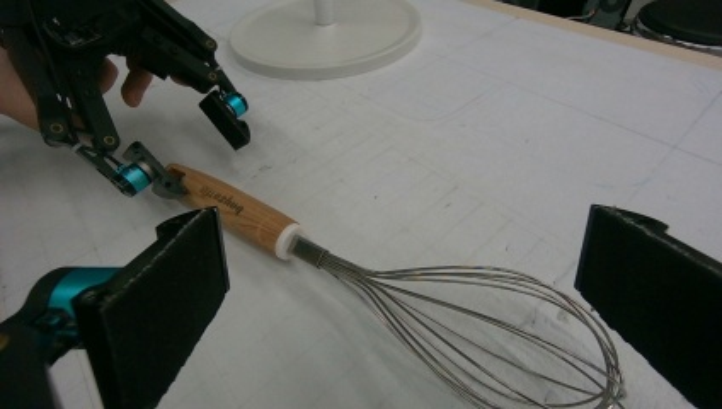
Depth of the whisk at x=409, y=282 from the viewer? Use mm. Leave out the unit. 187
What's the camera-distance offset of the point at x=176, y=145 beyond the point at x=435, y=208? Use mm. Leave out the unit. 63
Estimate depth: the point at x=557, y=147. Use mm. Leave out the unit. 251
